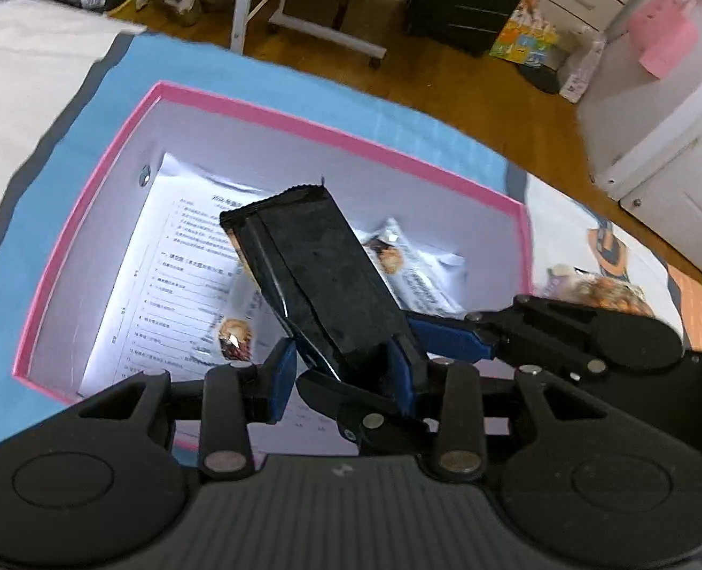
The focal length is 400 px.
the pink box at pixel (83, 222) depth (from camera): 0.181 metres
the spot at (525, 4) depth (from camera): 1.173 metres
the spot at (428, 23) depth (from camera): 1.181 metres
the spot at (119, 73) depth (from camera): 0.333 metres
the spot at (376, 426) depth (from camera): 0.114 metres
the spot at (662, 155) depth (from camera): 0.985 metres
